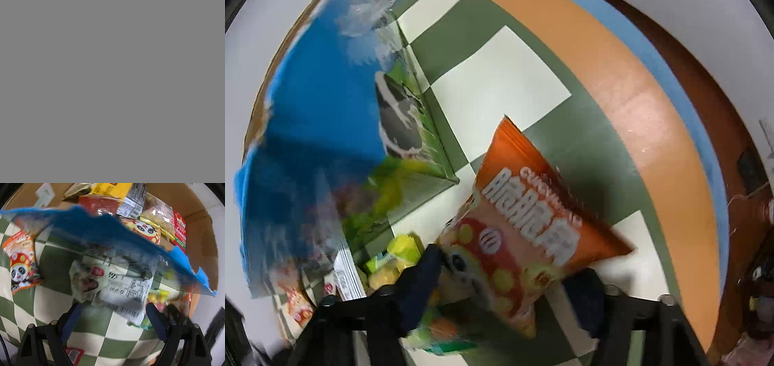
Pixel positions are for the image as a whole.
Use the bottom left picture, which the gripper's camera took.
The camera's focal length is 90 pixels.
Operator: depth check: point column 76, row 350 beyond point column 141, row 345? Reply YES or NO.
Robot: NO
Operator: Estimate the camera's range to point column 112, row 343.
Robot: About 15.9 cm
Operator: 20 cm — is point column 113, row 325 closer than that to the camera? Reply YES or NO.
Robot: YES
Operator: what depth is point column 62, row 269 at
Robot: About 13.6 cm
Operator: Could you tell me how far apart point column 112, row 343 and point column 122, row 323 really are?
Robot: About 5.6 cm
